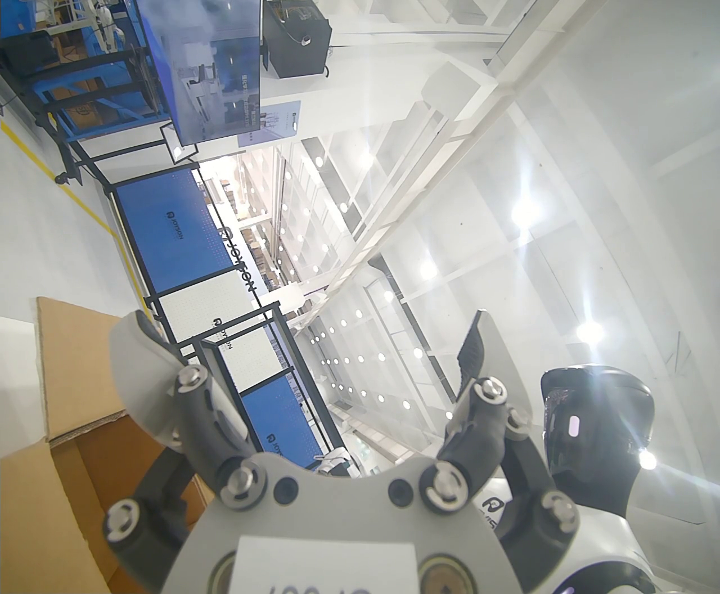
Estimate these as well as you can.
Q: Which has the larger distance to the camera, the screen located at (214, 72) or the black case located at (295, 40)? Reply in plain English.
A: The farther one is the black case.
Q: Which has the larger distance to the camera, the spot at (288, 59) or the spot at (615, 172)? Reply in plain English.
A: The farther one is the spot at (615, 172).
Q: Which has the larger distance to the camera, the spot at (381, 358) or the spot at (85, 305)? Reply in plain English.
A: The farther one is the spot at (381, 358).
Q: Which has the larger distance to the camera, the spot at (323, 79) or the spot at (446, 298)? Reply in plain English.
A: The farther one is the spot at (446, 298).
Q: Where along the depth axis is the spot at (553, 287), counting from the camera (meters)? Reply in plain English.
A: Looks like 4.31 meters.
